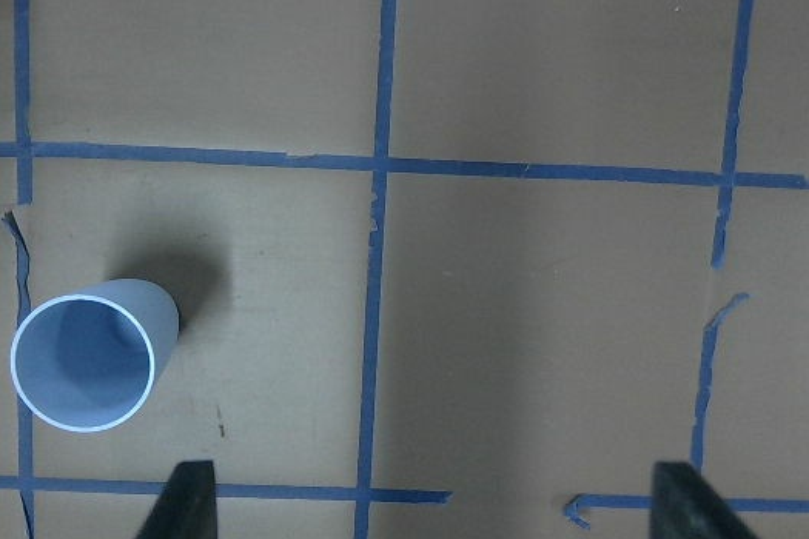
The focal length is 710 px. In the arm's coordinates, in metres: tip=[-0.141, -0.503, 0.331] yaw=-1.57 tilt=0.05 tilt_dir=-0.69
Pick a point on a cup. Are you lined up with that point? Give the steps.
Cup: pixel (93, 350)
Where the gripper would land: (378, 270)
Error right in the picture: about -0.190 m
Error up in the picture: about -0.045 m
Picture right, in the arm's axes = (cos(yaw), sin(yaw)) = (cos(-1.57), sin(-1.57)) = (0.001, -1.000)
Picture up, in the arm's axes = (-sin(yaw), cos(yaw)) = (1.000, 0.001)
Move = error right * picture right + error up * picture up = -0.190 * (0.001, -1.000) + (-0.045) * (1.000, 0.001) = (-0.045, 0.190) m
New position = tip + move = (-0.141, -0.503) + (-0.045, 0.190) = (-0.186, -0.313) m
Length of the move = sqrt((-0.045)^2 + 0.190^2) = 0.195 m
Lined up (within 0.02 m)? 0.195 >= 0.02, so no
